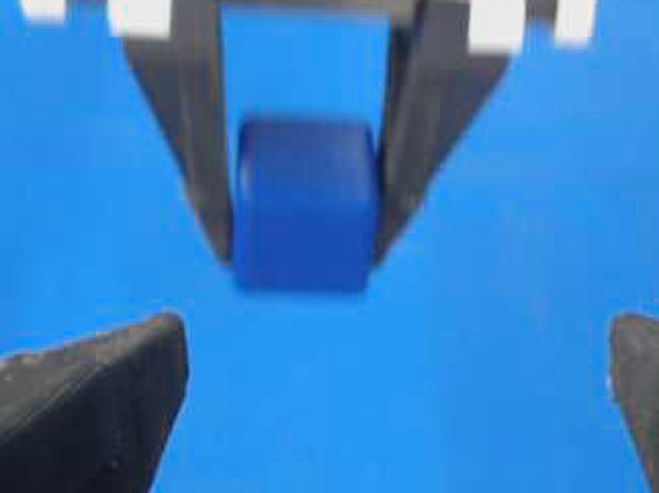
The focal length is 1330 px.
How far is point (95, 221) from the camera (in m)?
0.532
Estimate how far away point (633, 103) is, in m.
0.617
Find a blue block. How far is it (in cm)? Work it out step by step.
Position in the image: (330, 199)
Opposite edges: (237, 202), (378, 208)
Size in the image = √((378 − 237)² + (208 − 202)²) = 141 px
True size ≈ 3.0 cm
Depth = focal length × true size ÷ size in the image = 1330 × 3.0 ÷ 141 = 28.3 cm
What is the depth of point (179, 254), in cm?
52.5
